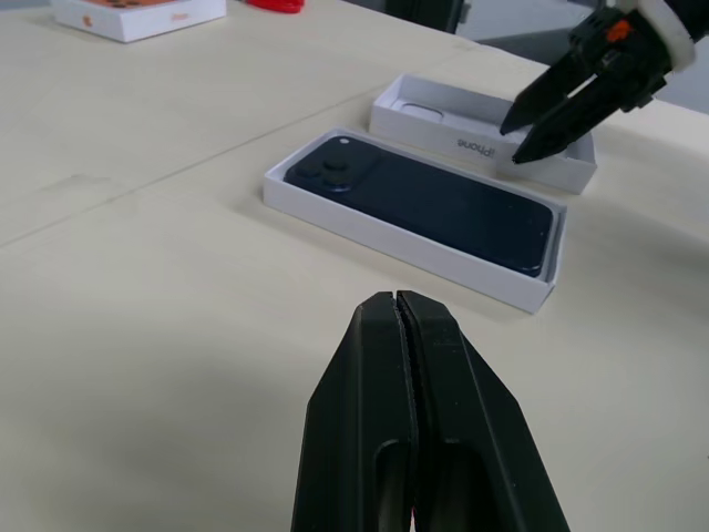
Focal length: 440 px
1. Quick sanity check: the point at [271, 223] more than 100 mm out from the camera?
A) Yes
B) No
A)
2. At what distance from the camera does the point at [618, 206] appear?
A) 194 mm
B) 343 mm
B)
3. Who's farther from the camera here, the point at [410, 268] or the point at [105, 29]?
A) the point at [105, 29]
B) the point at [410, 268]
A)
